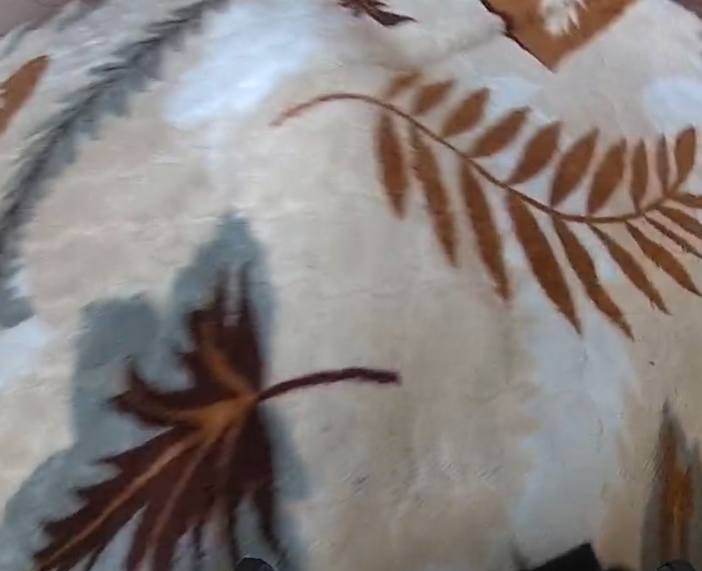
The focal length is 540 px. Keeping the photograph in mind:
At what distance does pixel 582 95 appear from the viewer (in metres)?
0.233

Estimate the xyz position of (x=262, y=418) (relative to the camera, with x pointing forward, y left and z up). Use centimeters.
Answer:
(15.2, 2.6, -3.7)

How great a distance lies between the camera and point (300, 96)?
0.673ft

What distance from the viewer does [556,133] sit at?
0.215 meters

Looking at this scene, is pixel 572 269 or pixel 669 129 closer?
pixel 572 269

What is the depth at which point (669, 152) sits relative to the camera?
0.211 meters

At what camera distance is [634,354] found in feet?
0.498

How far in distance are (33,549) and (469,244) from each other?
0.173 meters

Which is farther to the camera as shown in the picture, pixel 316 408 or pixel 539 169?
pixel 539 169

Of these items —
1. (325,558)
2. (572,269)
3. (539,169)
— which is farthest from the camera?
(539,169)

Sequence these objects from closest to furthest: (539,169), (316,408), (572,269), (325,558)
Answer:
(325,558)
(316,408)
(572,269)
(539,169)

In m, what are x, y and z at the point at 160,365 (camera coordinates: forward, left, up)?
(0.166, 0.062, -0.022)

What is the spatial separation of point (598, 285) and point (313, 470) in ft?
0.361

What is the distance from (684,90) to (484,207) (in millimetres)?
163

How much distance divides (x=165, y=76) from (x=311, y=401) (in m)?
0.193

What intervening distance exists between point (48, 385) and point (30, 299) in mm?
42

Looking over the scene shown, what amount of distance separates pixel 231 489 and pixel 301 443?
24mm

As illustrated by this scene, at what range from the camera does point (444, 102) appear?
0.723 feet

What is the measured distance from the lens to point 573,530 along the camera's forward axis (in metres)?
0.123

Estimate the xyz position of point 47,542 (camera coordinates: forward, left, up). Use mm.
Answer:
(138, 101, -71)

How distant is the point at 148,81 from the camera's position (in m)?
0.253

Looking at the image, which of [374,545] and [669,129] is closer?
[374,545]

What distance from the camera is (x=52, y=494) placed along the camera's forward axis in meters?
0.146
